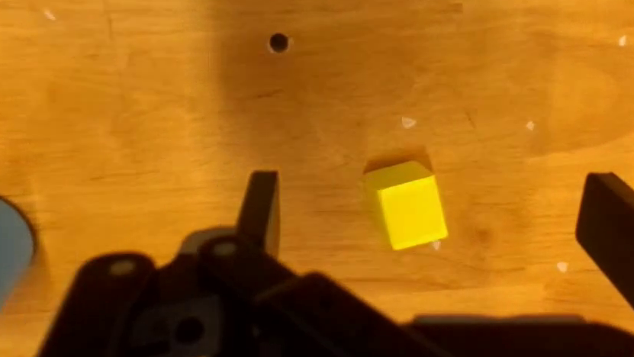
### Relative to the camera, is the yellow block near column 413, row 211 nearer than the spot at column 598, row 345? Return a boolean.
False

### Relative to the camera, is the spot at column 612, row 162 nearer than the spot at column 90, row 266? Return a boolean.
False

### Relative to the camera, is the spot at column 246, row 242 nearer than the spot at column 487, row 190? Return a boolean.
True

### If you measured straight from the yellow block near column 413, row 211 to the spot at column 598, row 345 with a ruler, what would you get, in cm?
About 18.4 centimeters

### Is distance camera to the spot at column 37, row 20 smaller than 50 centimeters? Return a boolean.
True

